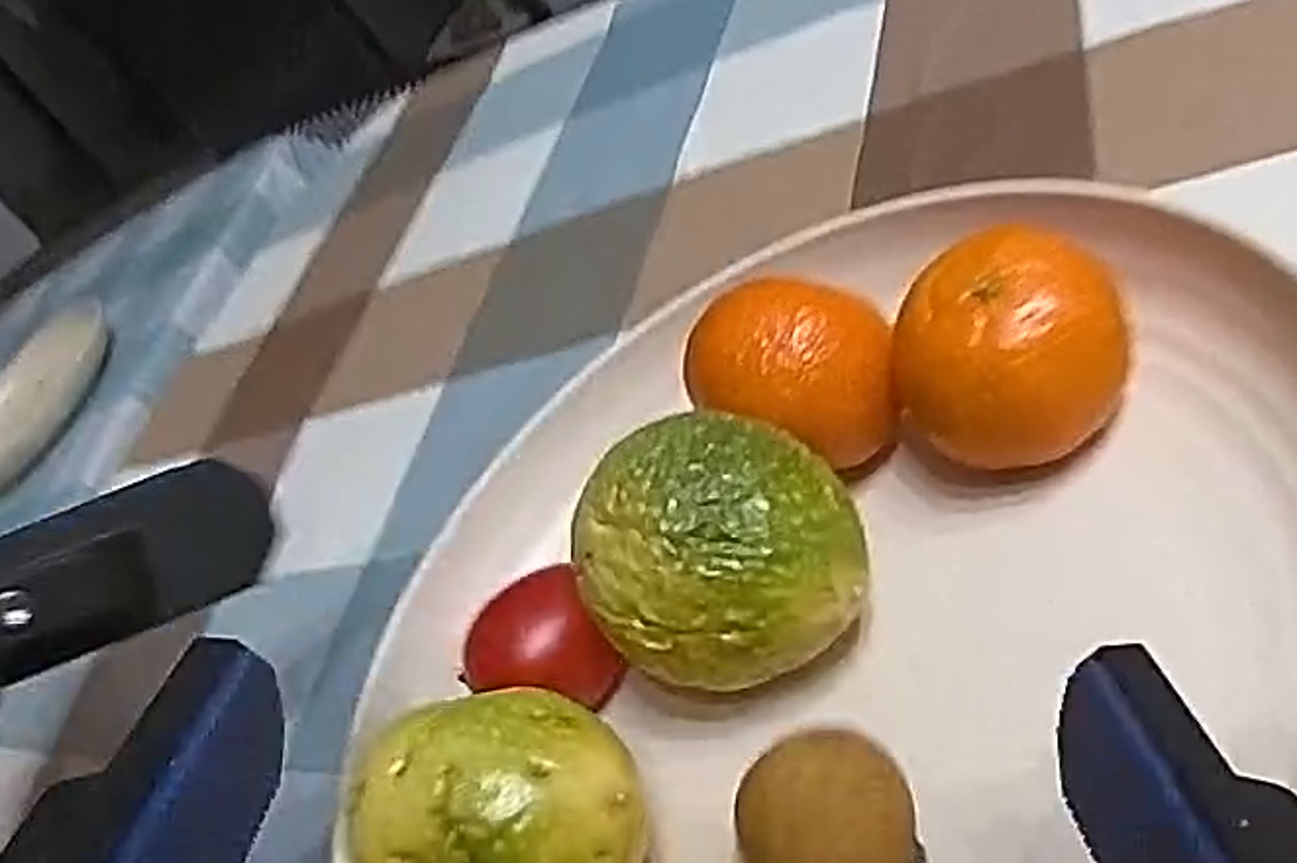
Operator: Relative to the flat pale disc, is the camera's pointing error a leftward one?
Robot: no
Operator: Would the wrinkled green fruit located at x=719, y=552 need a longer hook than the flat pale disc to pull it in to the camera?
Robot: no
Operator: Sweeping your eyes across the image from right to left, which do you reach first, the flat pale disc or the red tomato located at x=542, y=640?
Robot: the red tomato
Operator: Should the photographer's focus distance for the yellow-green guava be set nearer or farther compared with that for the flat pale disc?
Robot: nearer
